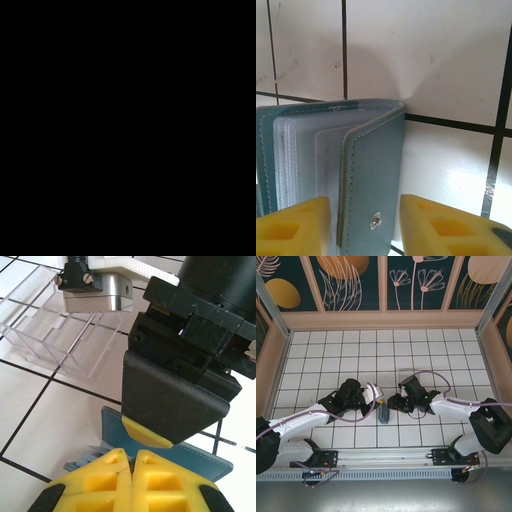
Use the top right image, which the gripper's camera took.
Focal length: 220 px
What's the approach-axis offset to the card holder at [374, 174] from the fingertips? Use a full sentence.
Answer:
Along the gripper's pointing direction, the card holder at [374, 174] lies ahead of the fingertips by 18mm.
